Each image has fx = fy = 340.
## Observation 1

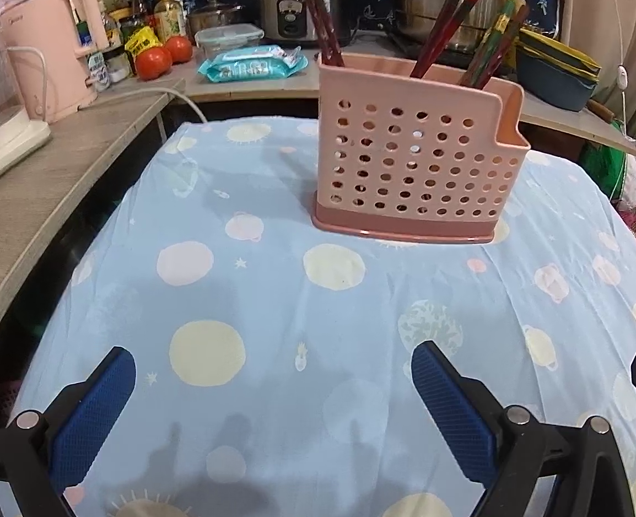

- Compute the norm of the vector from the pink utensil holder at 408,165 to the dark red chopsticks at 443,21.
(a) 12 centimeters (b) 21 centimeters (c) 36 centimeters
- a
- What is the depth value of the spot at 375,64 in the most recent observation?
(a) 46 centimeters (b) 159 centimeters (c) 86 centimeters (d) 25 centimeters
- d
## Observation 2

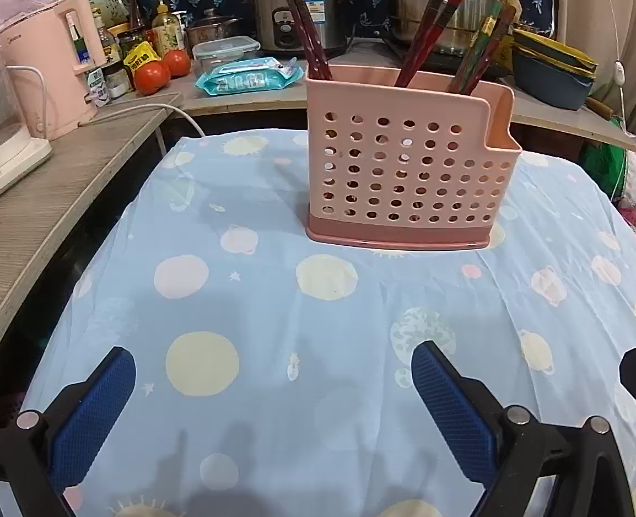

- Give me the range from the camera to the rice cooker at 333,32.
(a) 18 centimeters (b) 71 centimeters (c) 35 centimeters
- b
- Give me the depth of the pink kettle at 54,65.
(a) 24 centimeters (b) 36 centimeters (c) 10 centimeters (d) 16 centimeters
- b
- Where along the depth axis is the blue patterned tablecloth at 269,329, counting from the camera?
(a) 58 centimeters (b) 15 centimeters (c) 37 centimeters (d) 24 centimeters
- d
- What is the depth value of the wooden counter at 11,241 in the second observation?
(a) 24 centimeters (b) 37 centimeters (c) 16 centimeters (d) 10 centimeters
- a
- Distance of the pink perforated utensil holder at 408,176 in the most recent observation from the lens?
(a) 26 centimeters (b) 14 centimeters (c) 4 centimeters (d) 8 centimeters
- a
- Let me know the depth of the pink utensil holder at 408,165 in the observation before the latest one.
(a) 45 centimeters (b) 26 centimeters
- b
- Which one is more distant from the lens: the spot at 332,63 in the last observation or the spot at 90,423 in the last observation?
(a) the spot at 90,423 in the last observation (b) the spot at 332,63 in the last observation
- b
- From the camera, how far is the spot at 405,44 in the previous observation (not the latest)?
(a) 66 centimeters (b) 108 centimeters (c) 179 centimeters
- a
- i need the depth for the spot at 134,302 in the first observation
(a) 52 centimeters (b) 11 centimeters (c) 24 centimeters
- c
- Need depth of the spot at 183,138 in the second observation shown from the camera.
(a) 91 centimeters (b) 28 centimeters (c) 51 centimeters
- c
